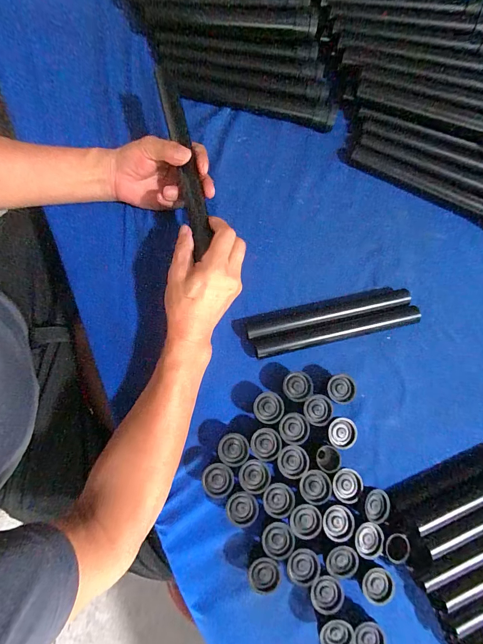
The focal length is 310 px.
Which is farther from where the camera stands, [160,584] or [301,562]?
[160,584]

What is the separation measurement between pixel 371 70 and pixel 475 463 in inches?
21.89

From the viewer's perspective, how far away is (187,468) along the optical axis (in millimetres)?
368

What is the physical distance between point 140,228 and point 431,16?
0.533 metres

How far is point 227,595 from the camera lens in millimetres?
342

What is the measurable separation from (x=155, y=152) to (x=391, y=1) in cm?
45.2

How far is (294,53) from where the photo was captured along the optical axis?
47.5 centimetres

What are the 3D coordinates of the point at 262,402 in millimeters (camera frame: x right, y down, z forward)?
(23, 95, 361)

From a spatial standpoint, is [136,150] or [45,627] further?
[136,150]

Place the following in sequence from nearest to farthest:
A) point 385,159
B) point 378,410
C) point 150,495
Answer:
point 150,495 < point 378,410 < point 385,159

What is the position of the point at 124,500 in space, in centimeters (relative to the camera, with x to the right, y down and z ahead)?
(-11.3, 17.2, 29.0)

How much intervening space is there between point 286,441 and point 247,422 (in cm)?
5.2

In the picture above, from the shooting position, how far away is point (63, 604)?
22.9 centimetres

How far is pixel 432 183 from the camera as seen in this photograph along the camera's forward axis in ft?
1.534

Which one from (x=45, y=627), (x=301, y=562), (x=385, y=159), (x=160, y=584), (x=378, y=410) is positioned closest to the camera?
(x=45, y=627)

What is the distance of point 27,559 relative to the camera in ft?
0.718

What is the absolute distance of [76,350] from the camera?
0.459m

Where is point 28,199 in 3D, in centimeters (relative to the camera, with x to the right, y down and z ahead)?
(-26.2, -14.9, 37.6)

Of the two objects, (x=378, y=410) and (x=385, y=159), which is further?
(x=385, y=159)

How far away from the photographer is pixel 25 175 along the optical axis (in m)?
0.360

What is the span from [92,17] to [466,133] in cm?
63.5

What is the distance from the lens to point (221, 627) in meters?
0.339

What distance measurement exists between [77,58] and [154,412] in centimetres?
71.3
